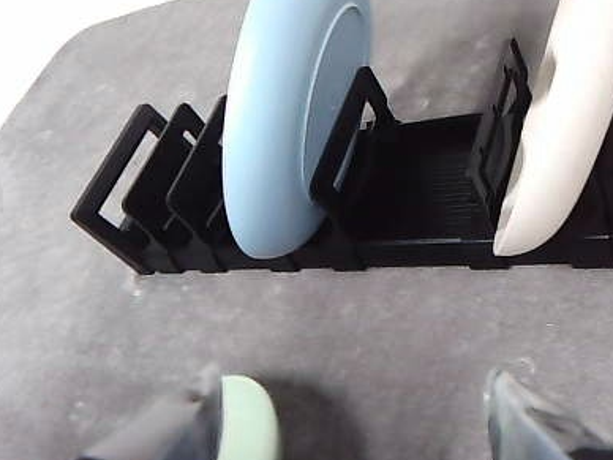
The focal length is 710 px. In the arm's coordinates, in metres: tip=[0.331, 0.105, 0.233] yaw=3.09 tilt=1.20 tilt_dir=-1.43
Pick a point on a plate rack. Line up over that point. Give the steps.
Plate rack: at (430, 203)
Spot straight below the gripper: below the image
Error right in the image ≈ -0.039 m
Error up in the image ≈ 0.272 m
Image right, in the arm's axes = (cos(yaw), sin(yaw)) = (cos(3.09), sin(3.09)) = (-0.999, 0.052)
Image up, in the arm's axes = (-sin(yaw), cos(yaw)) = (-0.052, -0.999)
Move = error right × image right + error up × image up = -0.039 × (-0.999, 0.052) + 0.272 × (-0.052, -0.999) = (0.025, -0.274) m
New position = tip + move = (0.331, 0.105) + (0.025, -0.274) = (0.356, -0.169) m
Distance to move = √(0.025² + (-0.274)²) = 0.275 m
Lined up already (within 0.02 m)? 0.275 ≥ 0.02, so no
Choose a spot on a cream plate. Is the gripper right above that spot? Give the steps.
Cream plate: at (582, 57)
Spot straight below the gripper: below the image
Error right in the image ≈ 0.064 m
Error up in the image ≈ 0.154 m
Image right, in the arm's axes = (cos(yaw), sin(yaw)) = (cos(3.09), sin(3.09)) = (-0.999, 0.052)
Image up, in the arm's axes = (-sin(yaw), cos(yaw)) = (-0.052, -0.999)
Move = error right × image right + error up × image up = 0.064 × (-0.999, 0.052) + 0.154 × (-0.052, -0.999) = (-0.072, -0.151) m
New position = tip + move = (0.331, 0.105) + (-0.072, -0.151) = (0.259, -0.046) m
Distance to move = √((-0.072)² + (-0.151)²) = 0.167 m
Lined up (within 0.02 m)? 0.167 ≥ 0.02, so no
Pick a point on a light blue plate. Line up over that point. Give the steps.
Light blue plate: at (296, 106)
Spot straight below the gripper: below the image
Error right in the image ≈ -0.068 m
Error up in the image ≈ 0.231 m
Image right, in the arm's axes = (cos(yaw), sin(yaw)) = (cos(3.09), sin(3.09)) = (-0.999, 0.052)
Image up, in the arm's axes = (-sin(yaw), cos(yaw)) = (-0.052, -0.999)
Move = error right × image right + error up × image up = -0.068 × (-0.999, 0.052) + 0.231 × (-0.052, -0.999) = (0.056, -0.234) m
New position = tip + move = (0.331, 0.105) + (0.056, -0.234) = (0.387, -0.129) m
Distance to move = √(0.056² + (-0.234)²) = 0.241 m
Lined up already (within 0.02 m)? 0.241 ≥ 0.02, so no
